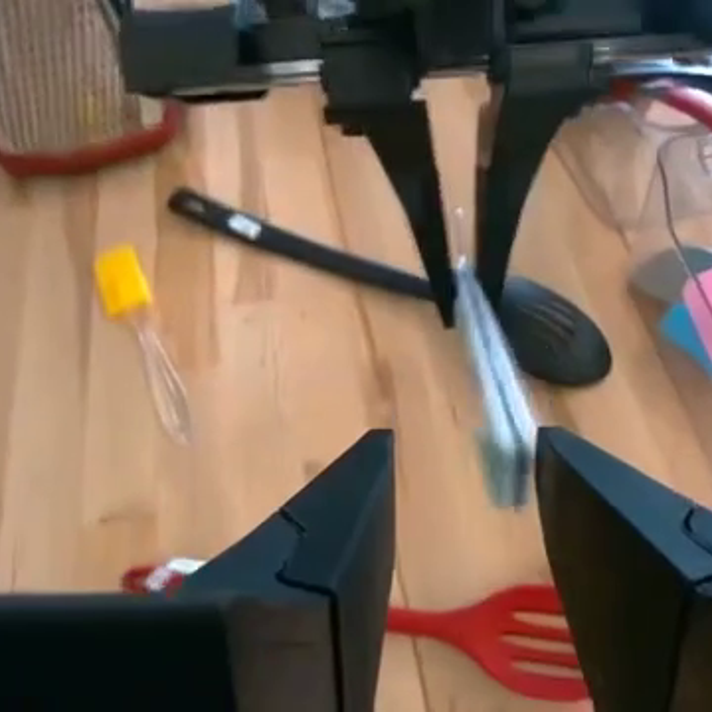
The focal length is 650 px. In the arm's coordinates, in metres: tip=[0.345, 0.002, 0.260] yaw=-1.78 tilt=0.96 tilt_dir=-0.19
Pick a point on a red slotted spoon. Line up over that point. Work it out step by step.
Red slotted spoon: pixel (473, 629)
Going straight down, the gripper lands at: (455, 678)
Offset right in the image ≈ 0.010 m
Offset up in the image ≈ 0.021 m
Image right, in the arm's axes = (cos(yaw), sin(yaw)) = (cos(-1.78), sin(-1.78)) = (-0.208, -0.978)
Image up, in the arm's axes = (-sin(yaw), cos(yaw)) = (0.978, -0.208)
Move = offset right × image right + offset up × image up = 0.010 × (-0.208, -0.978) + 0.021 × (0.978, -0.208) = (0.018, -0.014) m
Target = tip + move = (0.345, 0.002) + (0.018, -0.014) = (0.363, -0.012) m
Length of the move = √(0.018² + (-0.014)²) = 0.023 m
Already lined up (within 0.02 m)? 0.023 ≥ 0.02, so no
